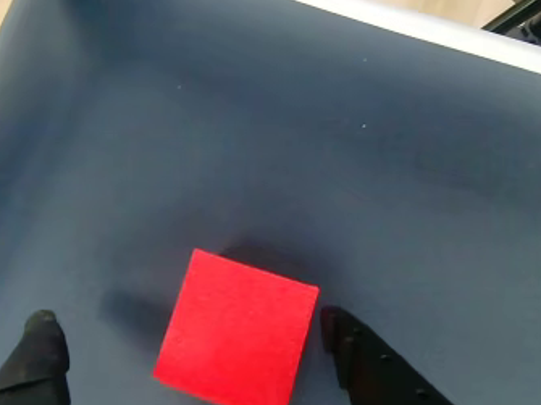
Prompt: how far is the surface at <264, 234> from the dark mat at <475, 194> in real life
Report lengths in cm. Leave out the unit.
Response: 8.7

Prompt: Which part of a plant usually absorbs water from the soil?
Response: The roots

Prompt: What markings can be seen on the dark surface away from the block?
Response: It has a few tiny pale specks on it.

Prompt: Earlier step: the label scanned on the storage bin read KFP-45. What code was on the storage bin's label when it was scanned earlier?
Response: KFP-45

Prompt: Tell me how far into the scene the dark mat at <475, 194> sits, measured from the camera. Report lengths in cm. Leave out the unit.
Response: 16.6

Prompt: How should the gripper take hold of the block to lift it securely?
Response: By opposite sides, squeezing gently

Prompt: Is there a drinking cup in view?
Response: No, there is no drinking cup in view.

